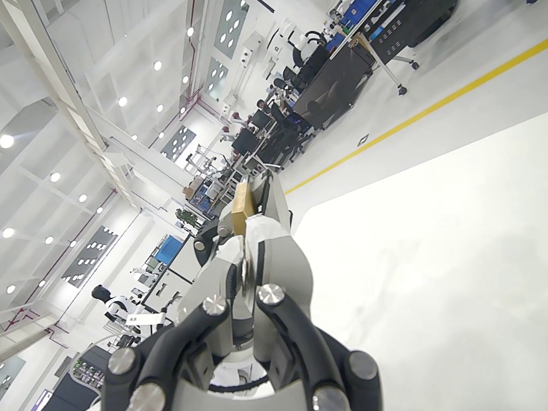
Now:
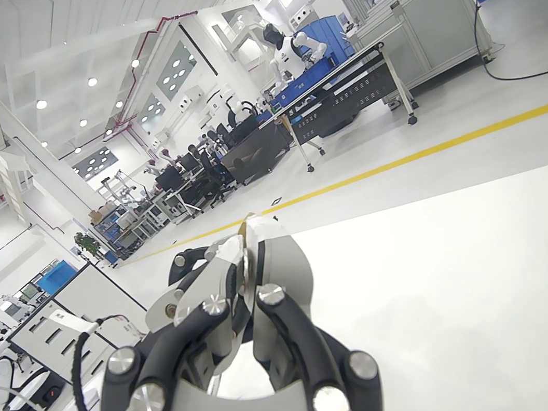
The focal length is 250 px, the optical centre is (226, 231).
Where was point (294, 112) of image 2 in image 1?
[371, 26]
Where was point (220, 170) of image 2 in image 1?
[294, 119]
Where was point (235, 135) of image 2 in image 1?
[304, 75]
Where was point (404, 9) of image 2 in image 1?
out of view
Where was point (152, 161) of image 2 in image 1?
[225, 127]
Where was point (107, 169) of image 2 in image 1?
[188, 146]
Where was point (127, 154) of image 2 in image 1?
[203, 127]
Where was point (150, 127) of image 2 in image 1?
[218, 93]
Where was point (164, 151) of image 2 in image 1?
[234, 115]
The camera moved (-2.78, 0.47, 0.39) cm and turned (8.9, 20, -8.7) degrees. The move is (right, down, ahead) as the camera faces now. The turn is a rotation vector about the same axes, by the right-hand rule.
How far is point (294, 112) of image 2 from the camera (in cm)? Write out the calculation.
In image 1: (371, 26)
Lens distortion: too large to triangulate
Depth by eye ~ 285.1 cm
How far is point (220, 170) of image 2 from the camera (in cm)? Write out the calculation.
In image 1: (294, 119)
Lens distortion: small
Corrected for the turn = (294, 119) rotated by (-8.9, -20, 8.7) degrees = (216, 171)
Disparity in x = 216 - 220 = -4 px, too small to triangulate
Depth by eye ~ 507.3 cm
